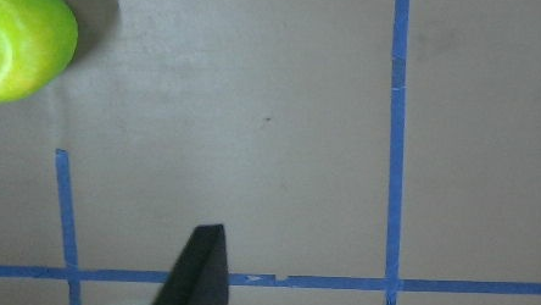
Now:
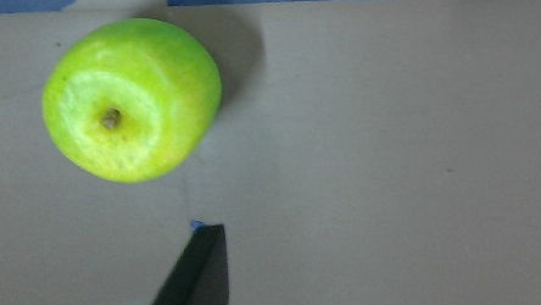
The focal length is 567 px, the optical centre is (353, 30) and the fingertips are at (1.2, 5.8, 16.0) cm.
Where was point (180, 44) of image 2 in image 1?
out of view
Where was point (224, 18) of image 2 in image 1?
out of view
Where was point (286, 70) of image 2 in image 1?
[136, 27]
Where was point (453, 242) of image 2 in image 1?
[272, 180]
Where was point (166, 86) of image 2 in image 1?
[17, 25]
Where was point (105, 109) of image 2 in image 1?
out of view
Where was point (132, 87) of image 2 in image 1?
out of view
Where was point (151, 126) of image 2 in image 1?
[4, 56]
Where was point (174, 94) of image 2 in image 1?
[24, 32]
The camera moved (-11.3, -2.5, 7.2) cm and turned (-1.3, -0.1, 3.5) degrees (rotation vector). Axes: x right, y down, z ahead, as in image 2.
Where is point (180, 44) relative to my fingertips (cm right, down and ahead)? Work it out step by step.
In image 1: out of view, so can't triangulate
Depth by eye: about 28.1 cm
Right of the camera = (x - centre x) * depth / focal length = (180 - 353) * 28.1 / 567 = -8.6 cm
Down from the camera = (y - centre y) * depth / focal length = (44 - 30) * 28.1 / 567 = 0.7 cm
Offset = (right, down, depth) - fingertips = (-8.6, 0.7, 28.1) - (1.2, 5.8, 16.0) = (-9.8, -5.1, 12.1) cm
Would the fingertips close on that exact spot? no
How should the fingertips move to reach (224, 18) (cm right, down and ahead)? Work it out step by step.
In image 1: out of view, so can't triangulate
Depth by eye: about 31.7 cm
Right of the camera = (x - centre x) * depth / focal length = (224 - 353) * 31.7 / 567 = -7.2 cm
Down from the camera = (y - centre y) * depth / focal length = (18 - 30) * 31.7 / 567 = -0.7 cm
Offset = (right, down, depth) - fingertips = (-7.2, -0.7, 31.7) - (1.2, 5.8, 16.0) = (-8.4, -6.5, 15.7) cm
Would the fingertips close on that exact spot? no
